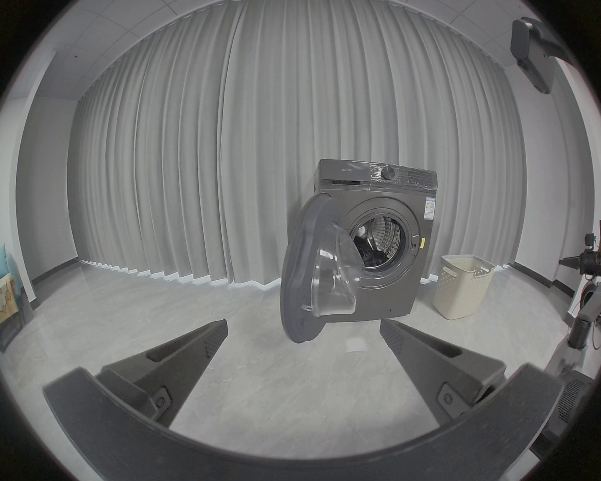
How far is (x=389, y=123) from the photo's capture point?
0.911 meters

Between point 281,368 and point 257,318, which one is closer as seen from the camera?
point 281,368

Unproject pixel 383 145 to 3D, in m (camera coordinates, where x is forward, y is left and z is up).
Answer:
(0.971, -0.596, 0.673)

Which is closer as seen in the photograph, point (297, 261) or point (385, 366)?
point (297, 261)

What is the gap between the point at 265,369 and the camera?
0.584 meters

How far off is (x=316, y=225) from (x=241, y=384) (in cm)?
69.1

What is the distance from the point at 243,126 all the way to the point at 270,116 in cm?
19.5

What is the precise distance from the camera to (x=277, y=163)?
98.9 cm

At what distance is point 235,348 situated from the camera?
0.684 m

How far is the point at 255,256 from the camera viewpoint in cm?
118.5

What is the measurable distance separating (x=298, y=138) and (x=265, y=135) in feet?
0.743

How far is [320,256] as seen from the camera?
38.3cm

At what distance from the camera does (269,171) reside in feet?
3.329

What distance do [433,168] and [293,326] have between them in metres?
1.443

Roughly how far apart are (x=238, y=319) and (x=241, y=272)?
426 millimetres

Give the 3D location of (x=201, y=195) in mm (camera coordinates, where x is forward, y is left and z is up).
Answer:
(1060, 718, 329)

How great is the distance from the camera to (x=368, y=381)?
0.503m

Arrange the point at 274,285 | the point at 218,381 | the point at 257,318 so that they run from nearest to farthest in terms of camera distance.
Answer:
the point at 218,381, the point at 257,318, the point at 274,285

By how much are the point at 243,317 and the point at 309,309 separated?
2.464ft

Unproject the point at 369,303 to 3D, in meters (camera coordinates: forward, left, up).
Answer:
(0.810, -0.380, -0.348)

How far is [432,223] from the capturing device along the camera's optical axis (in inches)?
26.65

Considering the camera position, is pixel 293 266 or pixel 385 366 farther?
pixel 385 366

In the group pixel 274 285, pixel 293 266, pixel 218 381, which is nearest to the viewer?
pixel 293 266
